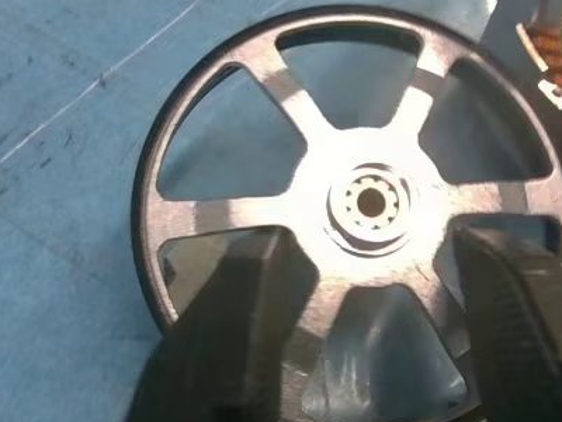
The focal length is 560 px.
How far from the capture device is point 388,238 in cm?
10.8

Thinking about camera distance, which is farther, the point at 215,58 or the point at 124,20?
the point at 124,20

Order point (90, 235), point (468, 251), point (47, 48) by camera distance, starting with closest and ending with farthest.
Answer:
point (468, 251)
point (90, 235)
point (47, 48)

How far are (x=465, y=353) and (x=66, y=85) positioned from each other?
11.6 centimetres

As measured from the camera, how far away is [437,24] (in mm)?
125

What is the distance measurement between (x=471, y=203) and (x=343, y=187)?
2.6cm

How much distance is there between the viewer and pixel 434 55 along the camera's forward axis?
0.404ft

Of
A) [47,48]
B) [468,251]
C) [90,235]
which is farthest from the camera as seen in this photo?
[47,48]

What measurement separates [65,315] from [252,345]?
5.7 cm

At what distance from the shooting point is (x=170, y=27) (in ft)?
0.52

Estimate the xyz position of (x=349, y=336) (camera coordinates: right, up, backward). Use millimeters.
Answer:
(14, -26, -111)

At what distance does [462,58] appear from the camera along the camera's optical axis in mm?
125

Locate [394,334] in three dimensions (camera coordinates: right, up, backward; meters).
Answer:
(0.024, -0.026, -0.116)

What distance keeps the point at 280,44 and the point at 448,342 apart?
7.5 cm

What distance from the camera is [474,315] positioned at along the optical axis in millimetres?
97

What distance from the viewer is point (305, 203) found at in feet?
0.36

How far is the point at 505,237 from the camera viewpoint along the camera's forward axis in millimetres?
97

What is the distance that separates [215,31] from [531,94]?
87 mm

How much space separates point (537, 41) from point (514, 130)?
0.02 metres

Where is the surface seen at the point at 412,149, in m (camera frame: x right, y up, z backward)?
(0.028, 0.013, -0.115)

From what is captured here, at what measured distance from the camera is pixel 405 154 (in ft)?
0.38

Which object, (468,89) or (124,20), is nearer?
(468,89)
